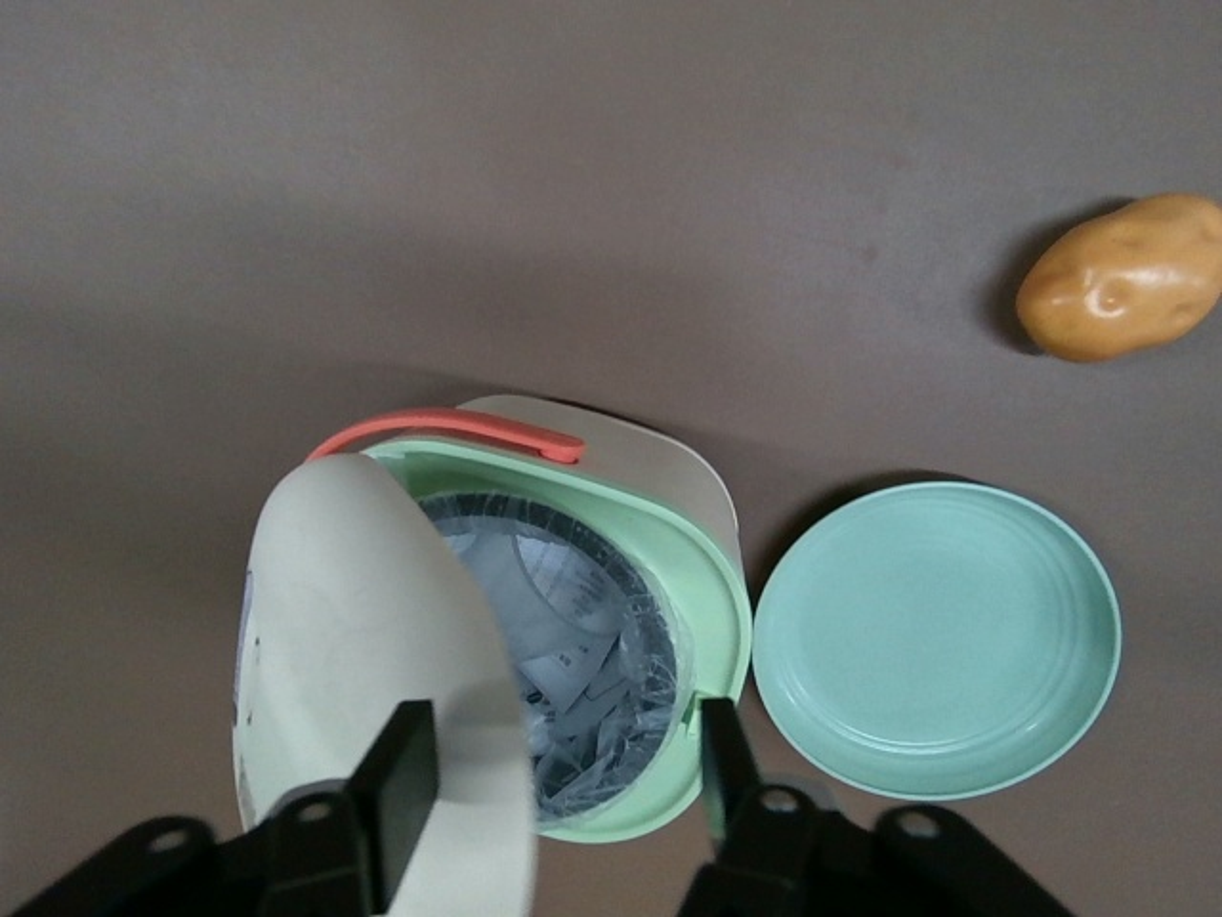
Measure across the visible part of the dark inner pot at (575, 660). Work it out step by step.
Physical size ≈ 12.2 cm
Edges: (519, 495), (629, 784)
Size in pixels = √((629 − 519)² + (784 − 495)²) = 309 px
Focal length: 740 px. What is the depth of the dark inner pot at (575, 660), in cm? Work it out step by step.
Depth = focal length × physical size / size in pixels = 740 × 12.2 / 309 = 29.2 cm
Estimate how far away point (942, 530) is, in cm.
40.7
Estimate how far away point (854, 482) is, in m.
0.418
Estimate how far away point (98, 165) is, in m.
0.437
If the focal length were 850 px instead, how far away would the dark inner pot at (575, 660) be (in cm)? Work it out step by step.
Depth = focal length × physical size / size in pixels = 850 × 12.2 / 309 = 33.6 cm
